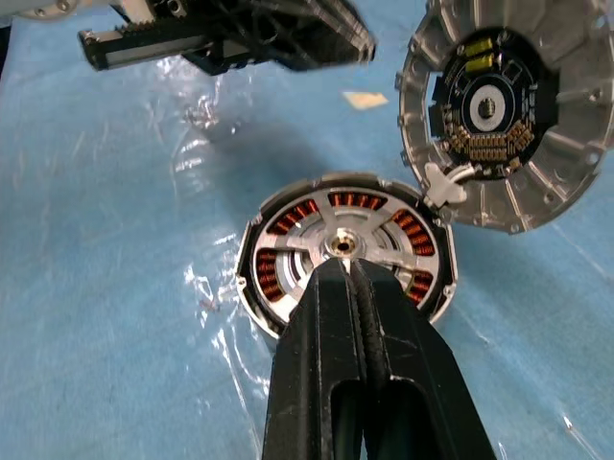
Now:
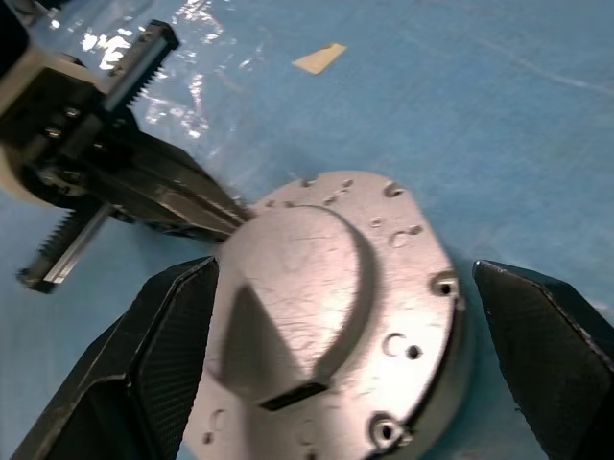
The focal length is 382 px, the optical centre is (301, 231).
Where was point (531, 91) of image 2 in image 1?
hidden
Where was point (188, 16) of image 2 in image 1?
hidden
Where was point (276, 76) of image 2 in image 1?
[326, 97]
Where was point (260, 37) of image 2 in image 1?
hidden
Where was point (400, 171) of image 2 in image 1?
hidden
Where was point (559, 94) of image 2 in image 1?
hidden
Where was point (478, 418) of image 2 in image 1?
hidden
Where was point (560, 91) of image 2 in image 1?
hidden
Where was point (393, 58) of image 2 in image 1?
hidden
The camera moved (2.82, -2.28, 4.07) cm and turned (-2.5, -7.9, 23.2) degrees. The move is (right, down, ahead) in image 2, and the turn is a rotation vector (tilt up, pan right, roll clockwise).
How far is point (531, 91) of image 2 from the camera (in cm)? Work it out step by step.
In image 1: hidden, so can't triangulate
Depth ≈ 15.2 cm
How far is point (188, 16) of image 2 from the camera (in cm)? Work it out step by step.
In image 1: hidden, so can't triangulate
Depth ≈ 35.5 cm
